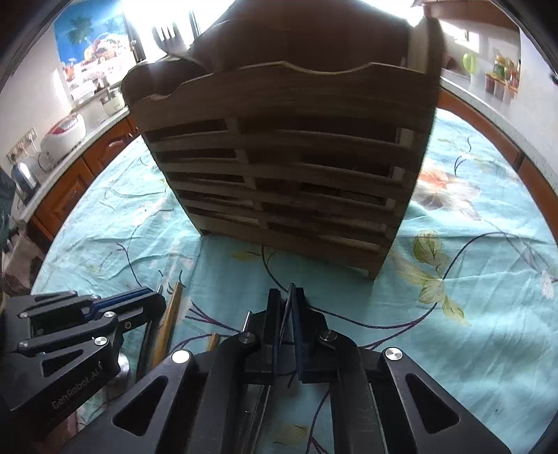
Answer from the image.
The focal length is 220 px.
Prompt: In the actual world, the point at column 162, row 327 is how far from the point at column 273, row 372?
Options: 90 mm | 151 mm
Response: 90 mm

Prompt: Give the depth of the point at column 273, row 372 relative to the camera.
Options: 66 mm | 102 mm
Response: 66 mm

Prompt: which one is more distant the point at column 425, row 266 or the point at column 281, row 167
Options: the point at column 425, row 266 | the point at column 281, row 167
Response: the point at column 425, row 266

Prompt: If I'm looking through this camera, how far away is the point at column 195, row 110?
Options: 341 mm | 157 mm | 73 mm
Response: 73 mm

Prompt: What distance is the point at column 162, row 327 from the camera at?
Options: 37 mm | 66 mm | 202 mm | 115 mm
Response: 115 mm

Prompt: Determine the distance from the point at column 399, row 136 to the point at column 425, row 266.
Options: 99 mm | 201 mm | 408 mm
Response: 99 mm

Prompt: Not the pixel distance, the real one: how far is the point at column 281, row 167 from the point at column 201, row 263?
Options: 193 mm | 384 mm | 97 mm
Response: 97 mm

